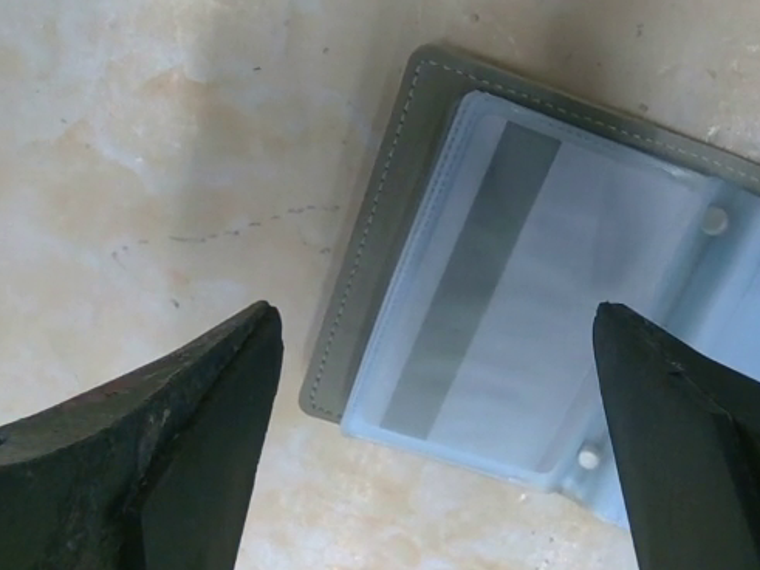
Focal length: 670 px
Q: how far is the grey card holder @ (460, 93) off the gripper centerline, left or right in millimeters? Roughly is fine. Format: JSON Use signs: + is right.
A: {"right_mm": 5}
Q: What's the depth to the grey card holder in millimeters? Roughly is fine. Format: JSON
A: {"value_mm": 159}
